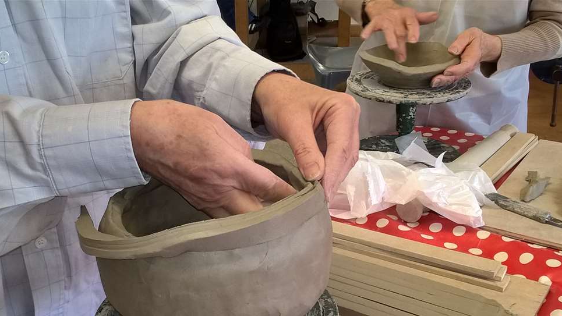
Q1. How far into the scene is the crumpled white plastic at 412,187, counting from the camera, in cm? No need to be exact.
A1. 136

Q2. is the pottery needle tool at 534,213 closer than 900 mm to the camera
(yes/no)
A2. no

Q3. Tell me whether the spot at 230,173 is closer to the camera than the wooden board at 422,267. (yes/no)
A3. yes

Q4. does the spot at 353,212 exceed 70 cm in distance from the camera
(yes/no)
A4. yes

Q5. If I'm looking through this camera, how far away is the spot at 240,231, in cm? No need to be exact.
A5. 89

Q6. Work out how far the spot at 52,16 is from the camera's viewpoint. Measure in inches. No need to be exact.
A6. 43

